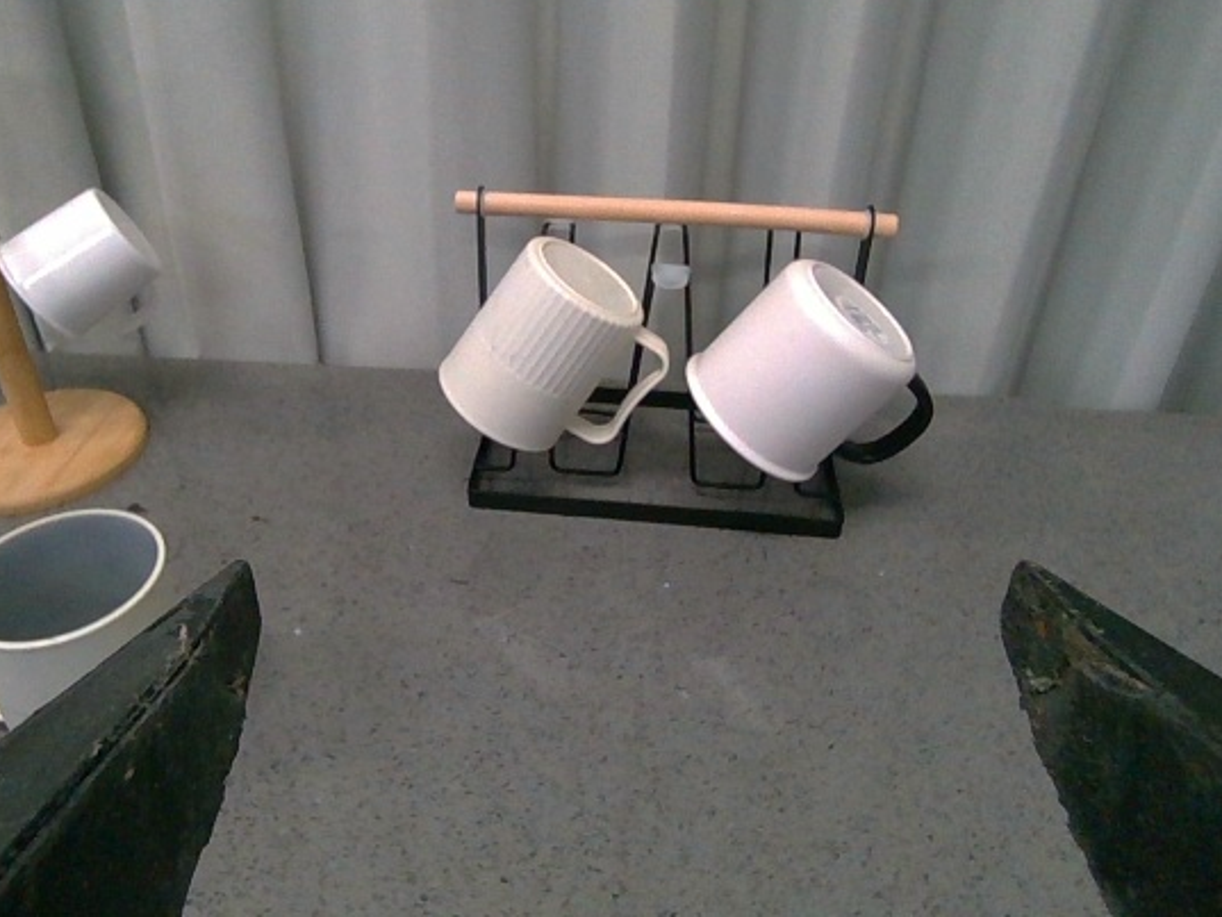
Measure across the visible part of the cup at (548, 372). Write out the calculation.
Actual span ≈ 11.4 cm
Edges: (497, 441), (620, 278)
Span in pixels = √((620 - 497)² + (441 - 278)²) = 204 px
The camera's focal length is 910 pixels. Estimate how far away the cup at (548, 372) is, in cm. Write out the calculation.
Distance from the camera = focal length · actual span / span in pixels = 910 · 11.4 / 204 = 50.9 cm
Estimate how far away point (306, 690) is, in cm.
43.6
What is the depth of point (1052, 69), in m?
0.557
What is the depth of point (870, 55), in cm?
56.9
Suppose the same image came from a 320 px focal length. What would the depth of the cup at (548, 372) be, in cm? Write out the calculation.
Distance from the camera = focal length · actual span / span in pixels = 320 · 11.4 / 204 = 17.9 cm
